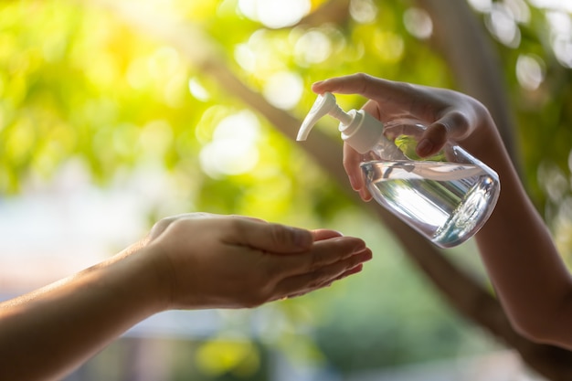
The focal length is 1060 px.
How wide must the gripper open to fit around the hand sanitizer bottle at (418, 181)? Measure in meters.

about 0.07 m

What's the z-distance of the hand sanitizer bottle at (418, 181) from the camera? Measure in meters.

about 0.80 m

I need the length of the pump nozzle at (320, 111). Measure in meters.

about 0.04 m

